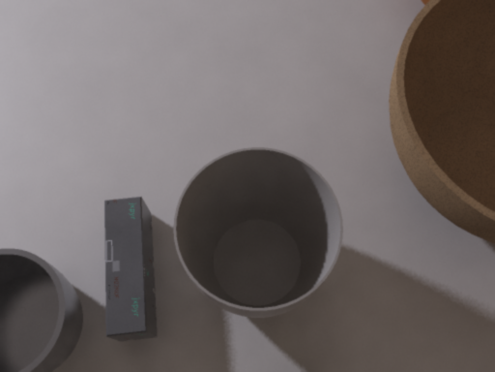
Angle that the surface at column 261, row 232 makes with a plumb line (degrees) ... 90 degrees
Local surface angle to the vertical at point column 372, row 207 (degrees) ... 90 degrees
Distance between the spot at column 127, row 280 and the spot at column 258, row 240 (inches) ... 3.8 inches
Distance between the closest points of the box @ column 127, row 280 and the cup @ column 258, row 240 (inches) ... 1.1 inches
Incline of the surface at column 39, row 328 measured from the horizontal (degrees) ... 0 degrees
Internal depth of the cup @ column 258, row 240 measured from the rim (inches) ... 3.5 inches
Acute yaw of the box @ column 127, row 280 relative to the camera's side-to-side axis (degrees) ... 84 degrees
